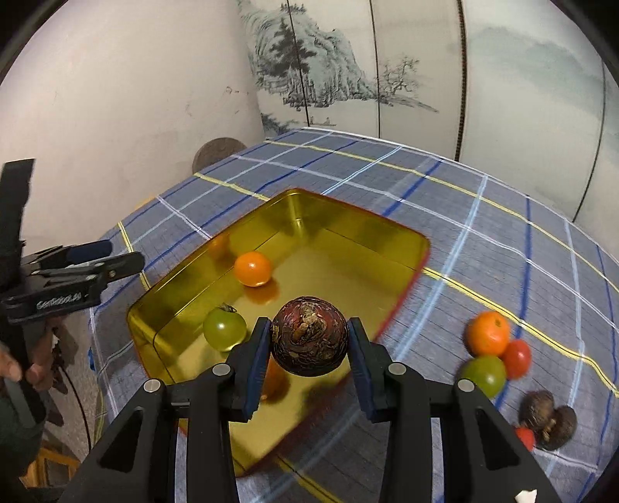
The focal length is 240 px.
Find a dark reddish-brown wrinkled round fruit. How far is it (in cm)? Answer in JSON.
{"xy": [309, 336], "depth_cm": 10.2}
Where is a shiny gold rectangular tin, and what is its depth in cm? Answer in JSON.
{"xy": [359, 228], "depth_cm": 24.5}
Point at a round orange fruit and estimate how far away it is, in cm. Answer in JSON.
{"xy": [252, 268], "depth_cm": 21.8}
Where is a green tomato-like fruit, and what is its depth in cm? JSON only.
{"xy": [224, 330], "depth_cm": 17.4}
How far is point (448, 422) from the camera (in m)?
0.06
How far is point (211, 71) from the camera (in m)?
1.14
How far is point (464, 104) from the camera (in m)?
0.51
